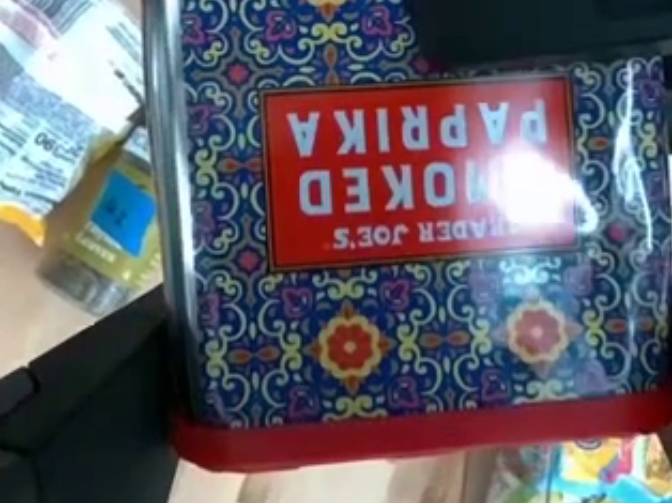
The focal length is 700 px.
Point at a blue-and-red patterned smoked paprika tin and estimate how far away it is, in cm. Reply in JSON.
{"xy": [418, 215], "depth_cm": 8.4}
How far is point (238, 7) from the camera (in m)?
0.08
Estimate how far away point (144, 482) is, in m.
0.08
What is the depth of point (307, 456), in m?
0.08
